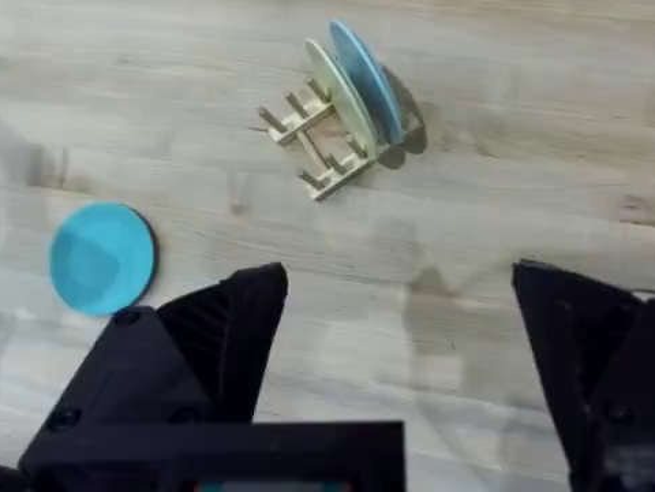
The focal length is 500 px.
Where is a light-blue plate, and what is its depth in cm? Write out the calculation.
Position in the image: (104, 253)
Endpoints: (102, 204), (102, 315)
Apparent size = 315 - 204 = 111 px
Actual size ≈ 11.4 cm
Distance from the camera = focal length · actual size / apparent size = 500 · 11.4 / 111 = 51.4 cm
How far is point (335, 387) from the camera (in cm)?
47.3
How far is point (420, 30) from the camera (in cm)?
49.3
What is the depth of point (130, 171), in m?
0.521
